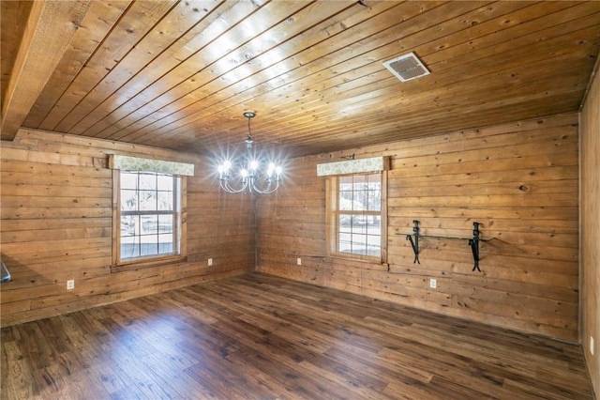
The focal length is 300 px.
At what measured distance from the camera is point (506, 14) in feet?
4.84

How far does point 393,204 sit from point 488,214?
3.96 ft

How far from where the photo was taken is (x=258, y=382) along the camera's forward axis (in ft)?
7.65

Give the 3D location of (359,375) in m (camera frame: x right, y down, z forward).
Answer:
(0.49, 1.44, 2.44)

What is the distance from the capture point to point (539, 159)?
3.24 m

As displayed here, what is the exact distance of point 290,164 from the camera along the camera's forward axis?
5.72 metres

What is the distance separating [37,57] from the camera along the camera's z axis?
1.65 metres

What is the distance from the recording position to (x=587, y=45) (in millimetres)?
1762

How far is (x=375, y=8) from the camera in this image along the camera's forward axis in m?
1.44

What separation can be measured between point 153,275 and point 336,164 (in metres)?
3.44

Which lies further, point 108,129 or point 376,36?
point 108,129

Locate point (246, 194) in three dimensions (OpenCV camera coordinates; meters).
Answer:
(-1.13, -0.11, 6.19)

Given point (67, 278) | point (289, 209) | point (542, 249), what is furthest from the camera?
point (289, 209)

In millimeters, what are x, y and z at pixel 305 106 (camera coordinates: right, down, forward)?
(50, -903, 2859)

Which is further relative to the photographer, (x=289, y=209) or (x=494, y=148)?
(x=289, y=209)

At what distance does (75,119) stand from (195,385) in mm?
3002

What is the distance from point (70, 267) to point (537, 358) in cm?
538

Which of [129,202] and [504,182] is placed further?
[129,202]

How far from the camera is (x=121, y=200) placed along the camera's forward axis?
4.45m

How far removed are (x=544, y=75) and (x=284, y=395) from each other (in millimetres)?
3030

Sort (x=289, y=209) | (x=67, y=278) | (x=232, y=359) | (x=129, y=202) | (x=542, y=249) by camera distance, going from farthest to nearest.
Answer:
(x=289, y=209) → (x=129, y=202) → (x=67, y=278) → (x=542, y=249) → (x=232, y=359)

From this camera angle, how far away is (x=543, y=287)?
3.20m

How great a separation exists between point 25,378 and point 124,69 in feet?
8.35
